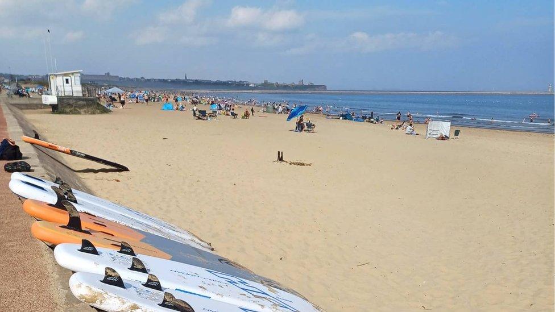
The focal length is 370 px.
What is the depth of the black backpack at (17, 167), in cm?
532.4
